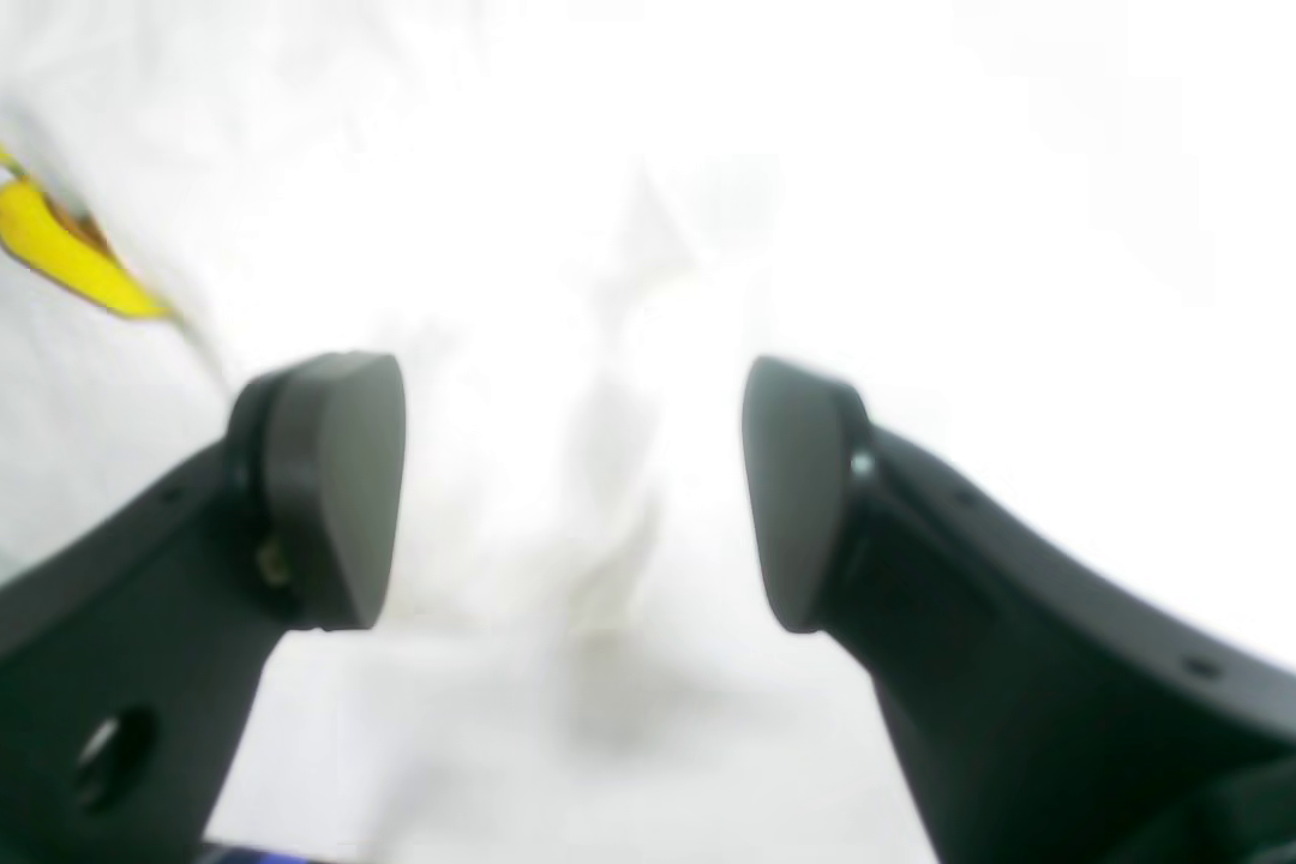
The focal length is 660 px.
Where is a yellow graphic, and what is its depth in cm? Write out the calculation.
Position in the image: (46, 235)
Edge pixels: (35, 271), (81, 214)
Span in the image = sqrt((81 - 35)^2 + (271 - 214)^2) = 73 px
Actual span: about 2.2 cm
Depth = focal length * actual span / span in the image = 660 * 2.2 / 73 = 19.9 cm
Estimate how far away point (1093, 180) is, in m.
0.17
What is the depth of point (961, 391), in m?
0.18
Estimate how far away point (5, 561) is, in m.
0.20
